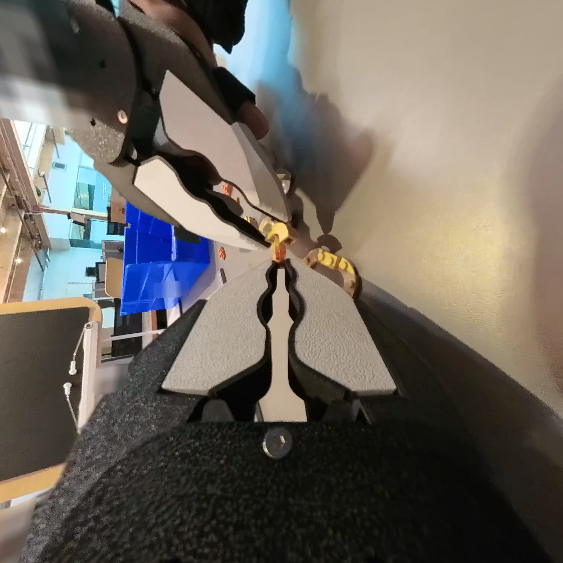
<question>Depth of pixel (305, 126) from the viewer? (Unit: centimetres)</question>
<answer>Pixel (305, 126) sits about 17.0 centimetres away.</answer>
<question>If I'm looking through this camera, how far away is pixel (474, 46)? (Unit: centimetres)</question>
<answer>It's 8.8 centimetres away.</answer>
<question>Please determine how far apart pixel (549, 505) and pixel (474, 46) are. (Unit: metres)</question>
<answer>roughly 0.156 metres</answer>
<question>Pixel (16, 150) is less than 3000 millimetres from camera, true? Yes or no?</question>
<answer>no</answer>
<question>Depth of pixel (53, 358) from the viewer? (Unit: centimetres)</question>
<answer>Around 46.3 centimetres.</answer>
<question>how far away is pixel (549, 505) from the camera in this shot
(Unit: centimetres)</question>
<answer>Its depth is about 7.1 centimetres.</answer>
